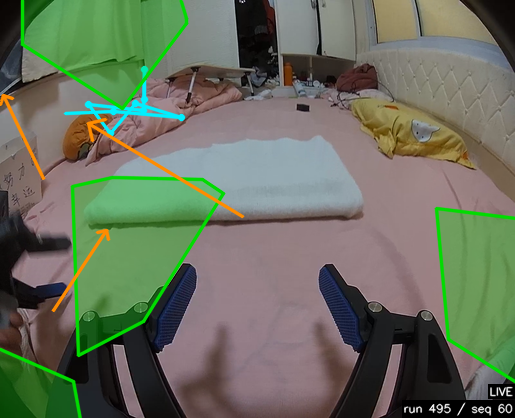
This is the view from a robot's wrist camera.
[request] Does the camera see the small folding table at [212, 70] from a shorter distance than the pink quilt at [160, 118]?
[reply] no
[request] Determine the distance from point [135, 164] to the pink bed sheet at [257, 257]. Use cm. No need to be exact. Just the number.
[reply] 42
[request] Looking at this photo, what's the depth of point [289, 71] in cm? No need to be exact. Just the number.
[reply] 131
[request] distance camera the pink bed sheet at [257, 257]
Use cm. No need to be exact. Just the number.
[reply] 22
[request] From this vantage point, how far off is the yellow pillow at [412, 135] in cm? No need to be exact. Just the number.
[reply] 40
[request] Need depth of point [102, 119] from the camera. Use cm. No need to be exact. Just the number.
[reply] 69
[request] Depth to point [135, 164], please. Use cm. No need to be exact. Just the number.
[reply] 43
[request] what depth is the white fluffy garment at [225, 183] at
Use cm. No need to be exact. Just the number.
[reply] 31
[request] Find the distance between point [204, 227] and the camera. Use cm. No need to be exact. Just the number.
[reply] 26
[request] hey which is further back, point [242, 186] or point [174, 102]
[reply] point [174, 102]
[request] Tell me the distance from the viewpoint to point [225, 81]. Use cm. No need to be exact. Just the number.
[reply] 124
